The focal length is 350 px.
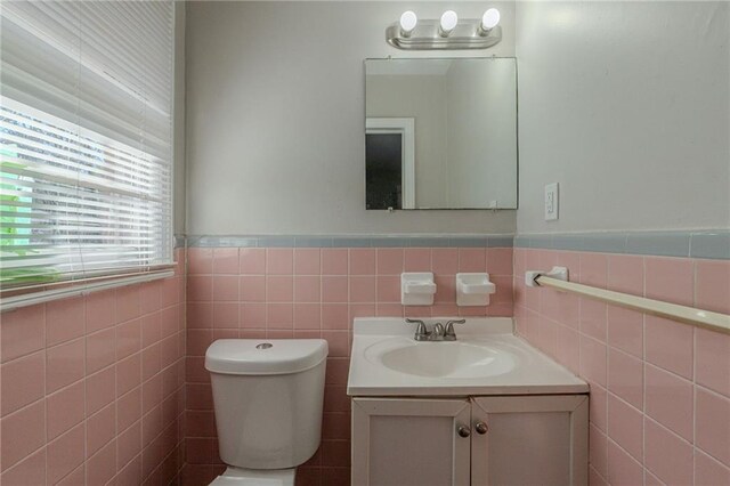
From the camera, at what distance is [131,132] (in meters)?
1.17

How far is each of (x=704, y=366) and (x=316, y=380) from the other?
1076 mm

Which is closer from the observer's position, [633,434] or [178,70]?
[633,434]

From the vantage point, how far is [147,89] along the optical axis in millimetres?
1248

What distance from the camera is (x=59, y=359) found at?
34.2 inches

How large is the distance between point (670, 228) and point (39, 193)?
4.53 ft

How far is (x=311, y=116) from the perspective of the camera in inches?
58.8

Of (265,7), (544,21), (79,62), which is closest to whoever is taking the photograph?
(79,62)

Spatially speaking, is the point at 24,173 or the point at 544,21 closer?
the point at 24,173

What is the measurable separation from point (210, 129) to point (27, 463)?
120cm

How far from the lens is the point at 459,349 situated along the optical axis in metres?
1.35

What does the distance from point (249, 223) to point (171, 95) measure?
0.57 meters

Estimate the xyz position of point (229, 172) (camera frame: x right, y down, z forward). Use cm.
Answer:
(-57, -30, 150)

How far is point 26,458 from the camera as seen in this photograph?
30.9 inches

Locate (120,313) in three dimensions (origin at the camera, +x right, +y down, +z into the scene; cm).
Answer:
(-76, 22, 110)

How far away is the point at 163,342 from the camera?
1.34 meters

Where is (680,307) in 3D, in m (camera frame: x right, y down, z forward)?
(0.55, 0.11, 0.62)

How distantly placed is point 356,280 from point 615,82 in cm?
105

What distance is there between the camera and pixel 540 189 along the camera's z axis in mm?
1275

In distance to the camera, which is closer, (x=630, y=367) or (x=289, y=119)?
(x=630, y=367)

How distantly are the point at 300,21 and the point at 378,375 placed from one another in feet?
4.72

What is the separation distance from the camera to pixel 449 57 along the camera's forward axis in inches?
58.8

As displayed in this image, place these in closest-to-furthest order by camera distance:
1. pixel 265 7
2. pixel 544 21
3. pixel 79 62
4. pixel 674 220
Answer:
pixel 674 220 → pixel 79 62 → pixel 544 21 → pixel 265 7
